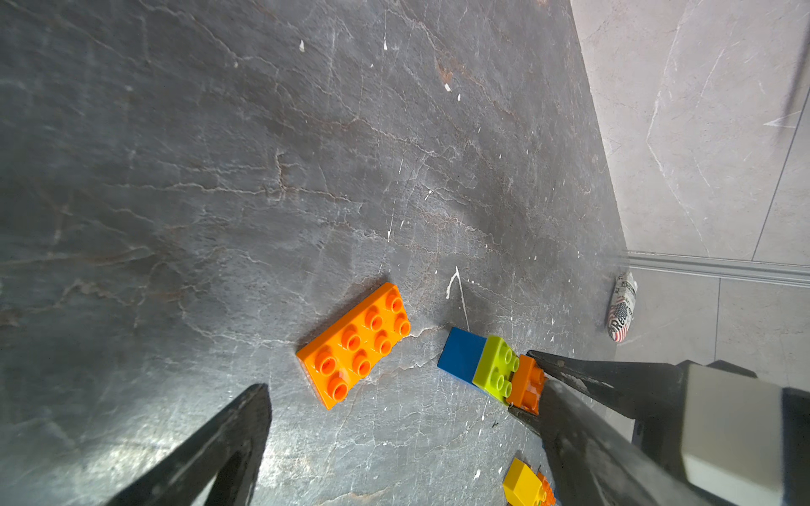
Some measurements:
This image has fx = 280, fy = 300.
Should a gripper that must stay clear of the blue brick at (462, 352) avoid moving left from the orange oblong brick at (338, 359), as seen by the camera? no
If a vertical line swept across the image from right to left, which would it hit last: the orange oblong brick at (338, 359) or the blue brick at (462, 352)? the orange oblong brick
